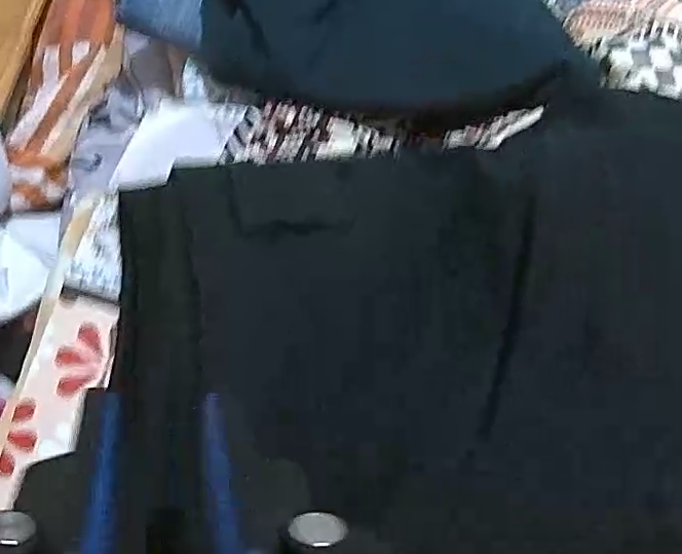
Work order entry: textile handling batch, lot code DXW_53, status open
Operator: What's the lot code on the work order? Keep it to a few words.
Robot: DXW_53
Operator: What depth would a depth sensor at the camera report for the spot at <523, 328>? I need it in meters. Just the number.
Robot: 0.22
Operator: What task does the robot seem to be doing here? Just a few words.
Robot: handling or sorting fabric items
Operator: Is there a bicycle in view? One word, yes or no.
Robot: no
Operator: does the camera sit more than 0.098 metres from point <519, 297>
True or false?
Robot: True.
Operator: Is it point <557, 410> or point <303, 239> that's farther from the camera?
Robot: point <303, 239>
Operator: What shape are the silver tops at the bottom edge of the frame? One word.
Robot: round
